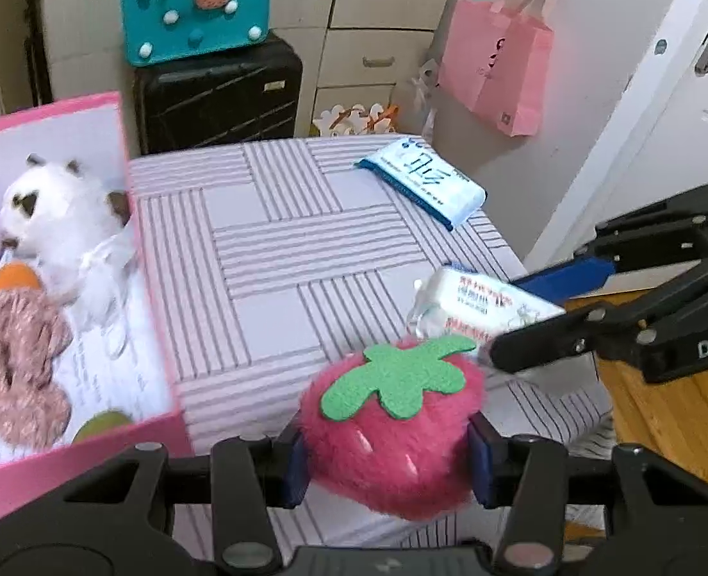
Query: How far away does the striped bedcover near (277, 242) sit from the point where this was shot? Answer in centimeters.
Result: 40.0
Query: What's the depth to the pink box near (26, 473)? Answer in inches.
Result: 6.2
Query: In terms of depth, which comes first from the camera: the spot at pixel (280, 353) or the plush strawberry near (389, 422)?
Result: plush strawberry near (389, 422)
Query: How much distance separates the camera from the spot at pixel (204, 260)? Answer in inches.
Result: 14.7
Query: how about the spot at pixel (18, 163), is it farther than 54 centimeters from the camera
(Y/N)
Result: N
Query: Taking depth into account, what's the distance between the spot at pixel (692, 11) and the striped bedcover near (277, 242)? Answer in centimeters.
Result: 83.4
